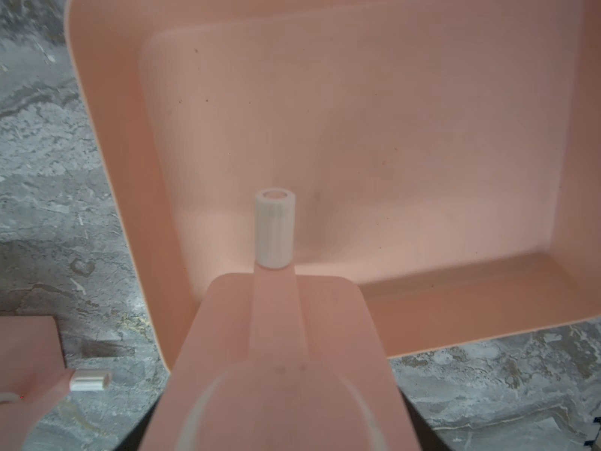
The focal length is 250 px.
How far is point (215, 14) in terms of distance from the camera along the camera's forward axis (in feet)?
0.40

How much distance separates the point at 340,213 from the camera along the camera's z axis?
163mm

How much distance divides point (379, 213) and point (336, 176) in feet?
0.12

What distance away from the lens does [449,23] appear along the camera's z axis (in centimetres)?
14.4

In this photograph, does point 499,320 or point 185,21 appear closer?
point 185,21

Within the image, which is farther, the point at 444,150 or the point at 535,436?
the point at 535,436

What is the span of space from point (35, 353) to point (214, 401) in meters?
0.17

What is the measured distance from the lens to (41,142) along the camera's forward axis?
12.9 centimetres

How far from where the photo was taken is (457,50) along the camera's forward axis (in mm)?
150

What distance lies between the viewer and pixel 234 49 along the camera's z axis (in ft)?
0.43

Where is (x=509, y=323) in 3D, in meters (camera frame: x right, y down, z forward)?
(0.136, 0.059, 0.176)

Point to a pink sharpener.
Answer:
[280,351]

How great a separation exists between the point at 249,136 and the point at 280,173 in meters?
0.03

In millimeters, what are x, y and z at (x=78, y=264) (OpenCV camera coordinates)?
(-140, 23, 149)

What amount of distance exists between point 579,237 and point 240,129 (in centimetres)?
21.3

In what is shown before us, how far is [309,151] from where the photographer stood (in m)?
0.15

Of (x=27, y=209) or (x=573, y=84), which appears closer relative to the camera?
(x=27, y=209)

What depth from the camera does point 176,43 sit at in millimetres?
126
